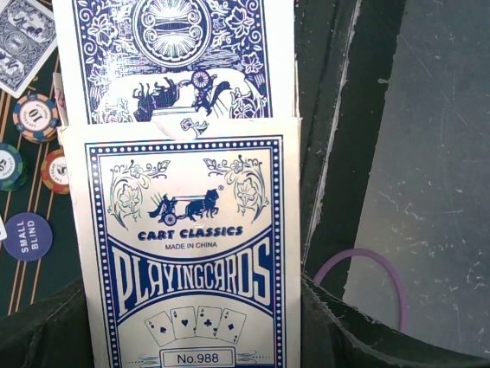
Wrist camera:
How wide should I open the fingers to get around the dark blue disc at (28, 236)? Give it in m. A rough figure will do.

0.04

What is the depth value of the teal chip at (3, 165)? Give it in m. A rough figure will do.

0.33

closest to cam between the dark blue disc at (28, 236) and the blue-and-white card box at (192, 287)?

blue-and-white card box

